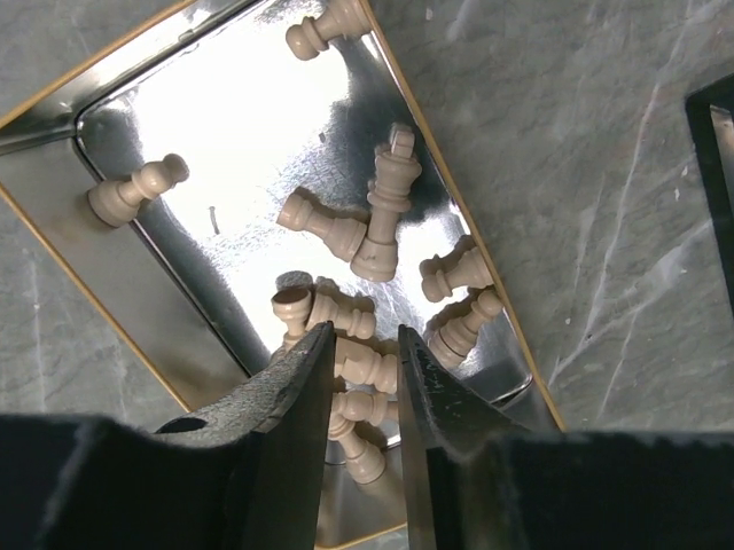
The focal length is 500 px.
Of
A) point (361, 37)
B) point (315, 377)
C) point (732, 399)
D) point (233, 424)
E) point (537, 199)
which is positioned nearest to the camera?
point (233, 424)

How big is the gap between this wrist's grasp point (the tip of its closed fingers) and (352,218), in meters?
0.057

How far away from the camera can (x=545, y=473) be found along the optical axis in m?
0.032

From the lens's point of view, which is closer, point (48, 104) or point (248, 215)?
point (48, 104)

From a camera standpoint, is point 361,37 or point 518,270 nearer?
point 361,37

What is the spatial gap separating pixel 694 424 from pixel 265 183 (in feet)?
0.767

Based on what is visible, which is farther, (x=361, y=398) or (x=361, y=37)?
(x=361, y=398)

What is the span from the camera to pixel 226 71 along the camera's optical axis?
173 millimetres

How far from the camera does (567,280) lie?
207 millimetres

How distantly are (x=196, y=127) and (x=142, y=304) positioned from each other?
0.066 metres

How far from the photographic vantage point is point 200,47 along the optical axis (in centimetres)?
17.0

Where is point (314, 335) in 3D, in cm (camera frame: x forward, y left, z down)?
(13.1, 1.4, 1.6)

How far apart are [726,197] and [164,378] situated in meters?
0.214

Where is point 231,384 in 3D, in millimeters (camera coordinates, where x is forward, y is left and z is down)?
(208, 56, 46)

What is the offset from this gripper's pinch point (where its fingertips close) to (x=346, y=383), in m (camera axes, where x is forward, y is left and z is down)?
(0.063, 0.008, 0.028)

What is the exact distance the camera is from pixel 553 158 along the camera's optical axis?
0.186 meters

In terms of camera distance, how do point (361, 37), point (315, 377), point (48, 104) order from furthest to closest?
point (361, 37)
point (48, 104)
point (315, 377)

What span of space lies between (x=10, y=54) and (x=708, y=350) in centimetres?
30.5

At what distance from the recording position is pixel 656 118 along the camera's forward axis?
0.179 m

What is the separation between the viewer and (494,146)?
185mm

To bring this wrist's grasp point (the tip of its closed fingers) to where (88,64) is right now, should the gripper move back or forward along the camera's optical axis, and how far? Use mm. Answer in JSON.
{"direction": "back", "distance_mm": 21}

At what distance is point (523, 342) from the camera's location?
17.7cm

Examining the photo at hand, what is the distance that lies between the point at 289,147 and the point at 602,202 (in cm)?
12.4

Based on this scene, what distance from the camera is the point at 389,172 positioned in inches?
6.85

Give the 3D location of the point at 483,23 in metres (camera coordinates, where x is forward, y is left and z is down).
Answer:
(0.168, -0.040, -0.086)

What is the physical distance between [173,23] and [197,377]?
0.119 meters

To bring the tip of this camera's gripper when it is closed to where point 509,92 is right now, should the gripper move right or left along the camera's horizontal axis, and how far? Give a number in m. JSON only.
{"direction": "right", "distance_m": 0.052}
